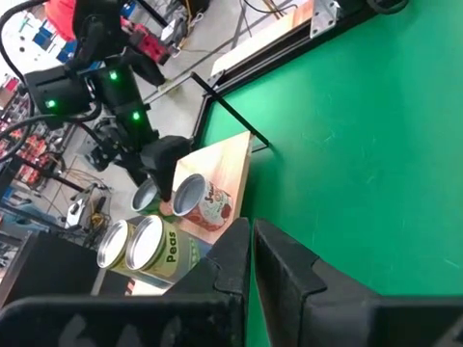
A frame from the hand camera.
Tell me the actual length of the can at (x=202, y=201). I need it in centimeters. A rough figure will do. 8 centimeters
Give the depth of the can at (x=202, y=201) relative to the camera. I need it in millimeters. 401 millimeters
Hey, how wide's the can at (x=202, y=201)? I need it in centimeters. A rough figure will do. 6 centimeters
